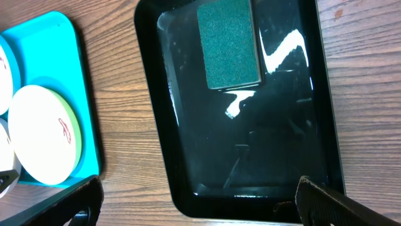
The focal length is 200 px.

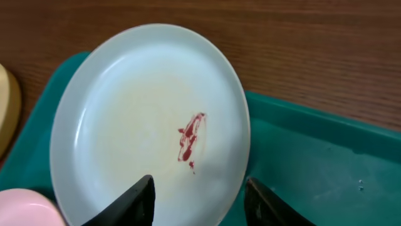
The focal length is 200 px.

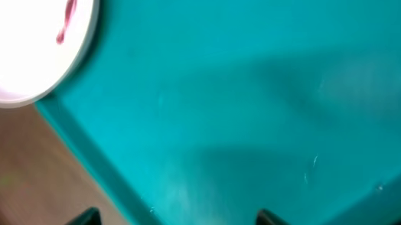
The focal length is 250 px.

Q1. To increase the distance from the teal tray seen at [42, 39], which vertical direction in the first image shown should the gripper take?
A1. down

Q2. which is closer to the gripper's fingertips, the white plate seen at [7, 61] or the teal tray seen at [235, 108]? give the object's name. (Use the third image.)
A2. the teal tray

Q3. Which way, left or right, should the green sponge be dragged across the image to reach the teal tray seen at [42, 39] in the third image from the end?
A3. left

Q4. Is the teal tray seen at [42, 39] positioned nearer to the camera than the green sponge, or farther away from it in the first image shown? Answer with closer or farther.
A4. farther

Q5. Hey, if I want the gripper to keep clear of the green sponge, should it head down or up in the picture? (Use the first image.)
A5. down

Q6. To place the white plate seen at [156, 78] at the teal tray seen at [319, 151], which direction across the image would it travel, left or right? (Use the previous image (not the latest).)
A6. right

